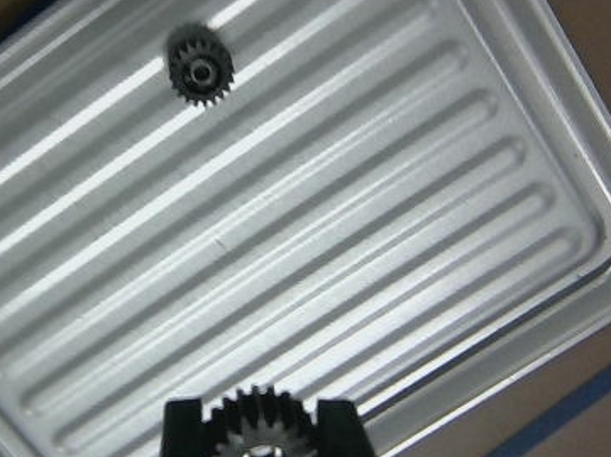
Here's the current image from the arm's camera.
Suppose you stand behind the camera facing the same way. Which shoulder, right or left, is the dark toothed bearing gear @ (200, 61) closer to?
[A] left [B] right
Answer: A
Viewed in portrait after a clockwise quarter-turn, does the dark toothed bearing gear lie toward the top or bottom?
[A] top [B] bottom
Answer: A
